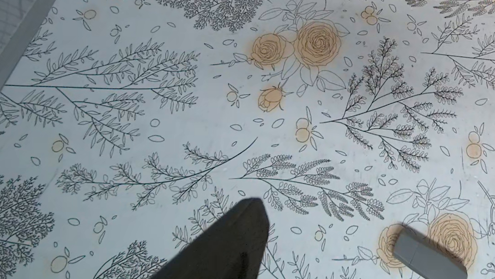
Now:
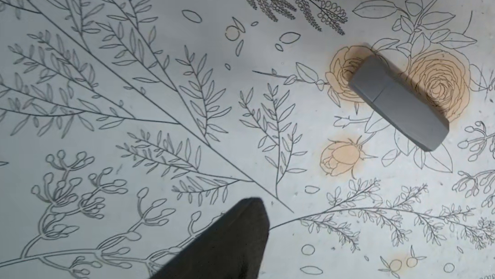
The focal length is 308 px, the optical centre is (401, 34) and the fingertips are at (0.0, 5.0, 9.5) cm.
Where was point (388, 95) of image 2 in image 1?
[419, 256]
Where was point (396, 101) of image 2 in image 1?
[426, 260]
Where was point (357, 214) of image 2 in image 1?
out of view
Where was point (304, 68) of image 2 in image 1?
[363, 249]
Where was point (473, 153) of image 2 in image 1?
out of view
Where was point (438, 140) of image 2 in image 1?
out of view
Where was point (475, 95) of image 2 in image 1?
[480, 242]
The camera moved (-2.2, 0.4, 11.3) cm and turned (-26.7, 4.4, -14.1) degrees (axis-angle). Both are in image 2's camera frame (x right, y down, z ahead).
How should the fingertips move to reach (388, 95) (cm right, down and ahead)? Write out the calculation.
Same point in image 1: (419, 256)
Lens distortion: small, but non-square pixels can throw off triangulation
Depth ≈ 14.1 cm
Right of the camera ≈ -0.6 cm
Down from the camera ≈ 2.6 cm
From the fingertips = (right, down, depth) - fingertips = (-0.6, 2.6, 14.1) - (0.0, 5.0, 9.5) = (-0.6, -2.4, 4.6) cm
Between the fingers? no
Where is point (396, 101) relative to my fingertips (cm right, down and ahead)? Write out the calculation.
Same point in image 1: (426, 260)
Lens distortion: small, but non-square pixels can throw off triangulation
Depth ≈ 14.2 cm
Right of the camera ≈ -0.2 cm
Down from the camera ≈ 2.9 cm
From the fingertips = (right, down, depth) - fingertips = (-0.2, 2.9, 14.2) - (0.0, 5.0, 9.5) = (-0.2, -2.1, 4.7) cm
Between the fingers? no
